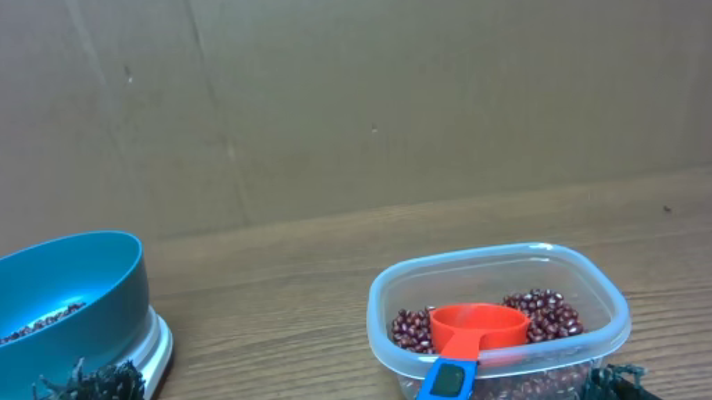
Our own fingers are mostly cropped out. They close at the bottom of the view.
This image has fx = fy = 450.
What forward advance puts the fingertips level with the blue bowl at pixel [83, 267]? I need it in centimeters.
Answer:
29.5 cm ahead.
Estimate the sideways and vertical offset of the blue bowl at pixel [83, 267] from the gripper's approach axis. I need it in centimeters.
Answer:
You'd move 26.5 cm to the left and 14.0 cm down.
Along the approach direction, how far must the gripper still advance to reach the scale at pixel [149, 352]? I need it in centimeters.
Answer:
Approximately 21.8 cm.
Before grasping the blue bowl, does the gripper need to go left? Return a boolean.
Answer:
True
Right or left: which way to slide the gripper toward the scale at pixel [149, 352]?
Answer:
That's left.
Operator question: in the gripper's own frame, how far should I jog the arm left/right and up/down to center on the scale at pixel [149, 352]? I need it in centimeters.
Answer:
To line the gripper up with the scale at pixel [149, 352] in its own frame, it should move 17.6 cm to the left and 17.5 cm down.
